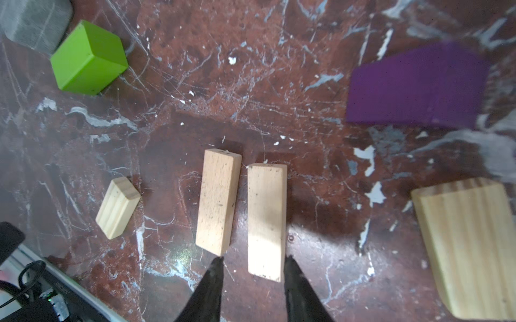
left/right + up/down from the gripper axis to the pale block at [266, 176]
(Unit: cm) 1.1 centimeters to the right, then 2.6 centimeters up
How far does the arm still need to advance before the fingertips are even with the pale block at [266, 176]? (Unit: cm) Roughly 4.1 centimeters
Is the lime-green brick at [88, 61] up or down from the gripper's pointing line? Up
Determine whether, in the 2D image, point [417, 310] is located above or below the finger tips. Below
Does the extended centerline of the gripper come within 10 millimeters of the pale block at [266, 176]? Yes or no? No
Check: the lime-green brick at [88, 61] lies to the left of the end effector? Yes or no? Yes
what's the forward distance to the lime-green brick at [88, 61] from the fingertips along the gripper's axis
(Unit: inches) Roughly 4.3 inches
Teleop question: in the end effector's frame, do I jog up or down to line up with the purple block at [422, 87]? Up
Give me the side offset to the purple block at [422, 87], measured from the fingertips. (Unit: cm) 7.2 centimeters to the right
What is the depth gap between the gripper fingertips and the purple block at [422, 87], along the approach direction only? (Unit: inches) Roughly 0.7 inches
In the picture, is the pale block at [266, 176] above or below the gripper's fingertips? Above
